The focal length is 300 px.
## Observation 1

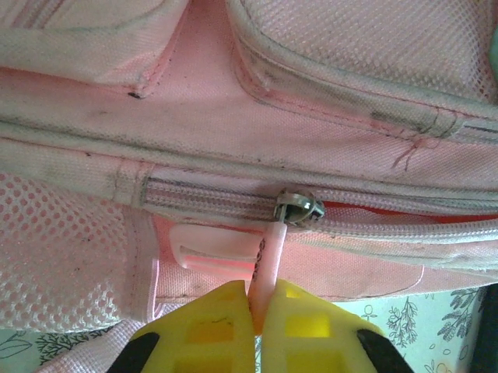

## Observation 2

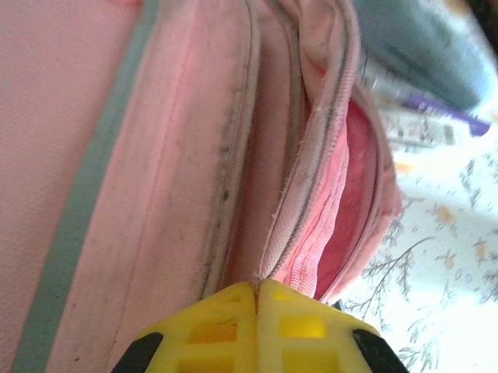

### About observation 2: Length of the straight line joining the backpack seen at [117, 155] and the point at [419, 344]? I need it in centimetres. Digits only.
25.6

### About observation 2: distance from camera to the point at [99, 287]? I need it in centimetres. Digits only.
16.4

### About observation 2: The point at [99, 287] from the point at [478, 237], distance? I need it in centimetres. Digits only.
30.4

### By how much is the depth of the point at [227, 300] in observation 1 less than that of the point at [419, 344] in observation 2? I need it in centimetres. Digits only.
14.9

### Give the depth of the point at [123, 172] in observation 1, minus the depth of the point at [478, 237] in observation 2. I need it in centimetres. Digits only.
-16.3

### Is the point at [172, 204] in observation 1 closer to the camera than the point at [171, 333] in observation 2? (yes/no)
no

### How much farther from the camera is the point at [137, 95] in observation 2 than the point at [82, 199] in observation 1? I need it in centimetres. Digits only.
8.9

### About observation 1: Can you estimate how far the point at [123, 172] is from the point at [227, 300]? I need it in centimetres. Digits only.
5.7

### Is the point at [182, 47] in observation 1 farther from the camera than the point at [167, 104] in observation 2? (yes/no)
no

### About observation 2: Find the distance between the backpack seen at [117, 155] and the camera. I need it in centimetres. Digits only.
18.6

